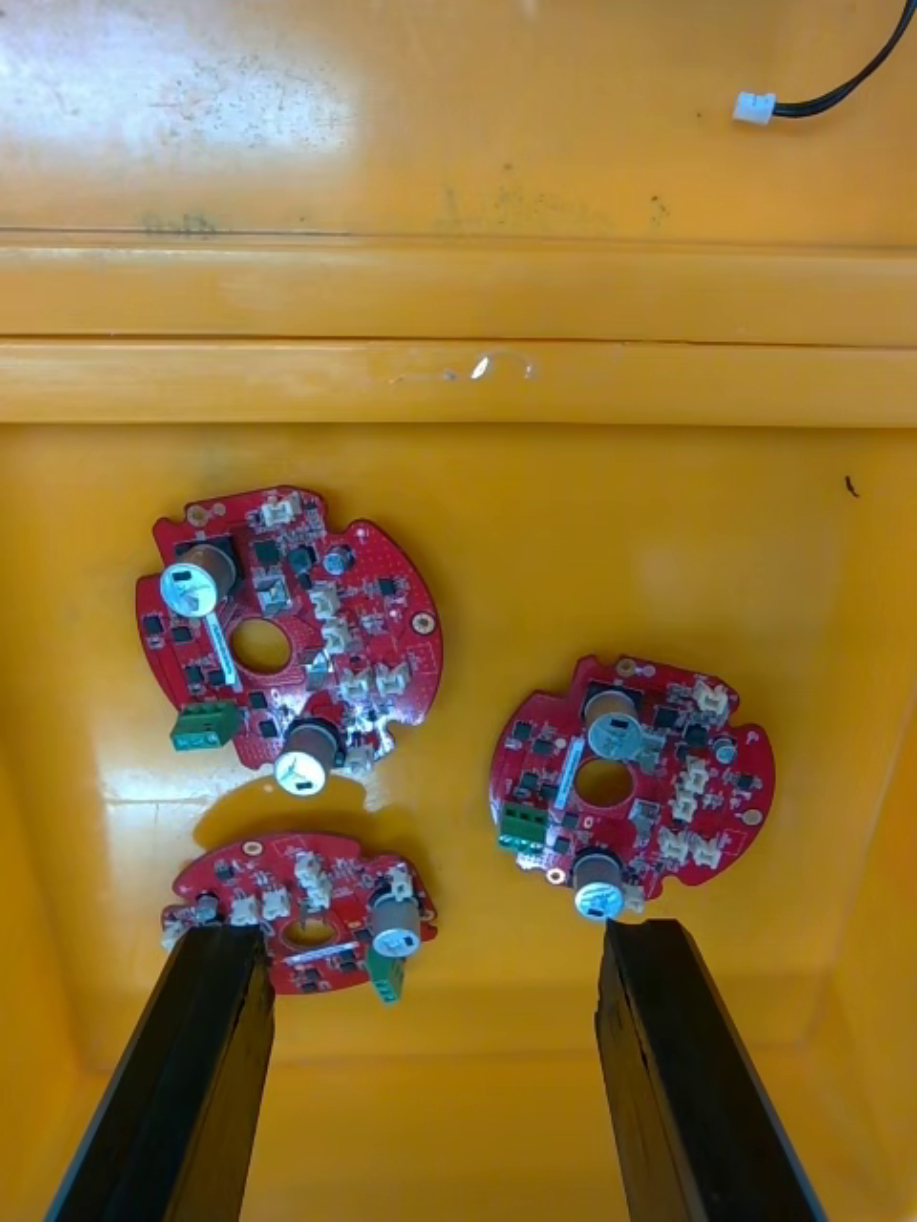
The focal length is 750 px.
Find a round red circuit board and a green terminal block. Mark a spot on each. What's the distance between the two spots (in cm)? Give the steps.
Round red circuit board: pixel (373, 642), depth: about 21.8 cm
Green terminal block: pixel (195, 728), depth: about 22.3 cm
Difference in the image plane: about 5.9 cm
Depth difference = 22.3 - 21.8 = 0.5 cm
Distance = sqrt(difference in the image plane^2 + depth difference^2) = sqrt(5.9^2 + 0.5^2) = 5.9 cm
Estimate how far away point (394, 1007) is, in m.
0.298
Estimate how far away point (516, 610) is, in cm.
23.0
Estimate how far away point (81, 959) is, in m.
0.282
